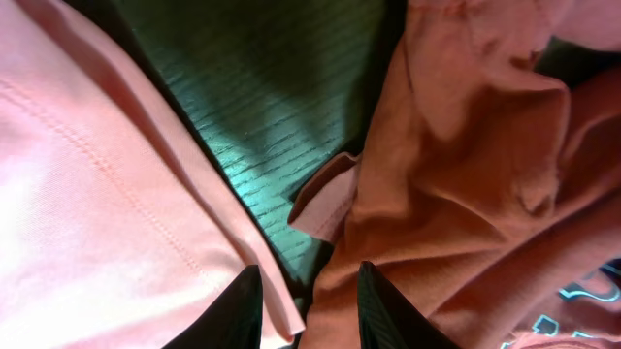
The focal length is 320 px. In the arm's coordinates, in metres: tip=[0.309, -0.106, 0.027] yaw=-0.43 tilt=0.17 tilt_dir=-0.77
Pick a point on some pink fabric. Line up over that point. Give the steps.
Pink fabric: at (130, 237)
Spot straight below the gripper: (294, 226)
Gap right in the image ≈ -0.060 m
Gap up in the image ≈ 0.000 m
Image right, in the arm's axes = (cos(yaw), sin(yaw)) = (cos(-0.43), sin(-0.43)) = (0.909, -0.417)
Image up, in the arm's axes = (-sin(yaw), cos(yaw)) = (0.417, 0.909)
Move = gap right × image right + gap up × image up = -0.060 × (0.909, -0.417) + 0.000 × (0.417, 0.909) = (-0.055, 0.025) m
Goal = tip + move = (0.309, -0.106) + (-0.055, 0.025) = (0.254, -0.081) m
Distance to move = √((-0.055)² + 0.025²) = 0.060 m
Lined up before the move (within 0.02 m)? 0.060 ≥ 0.02, so no
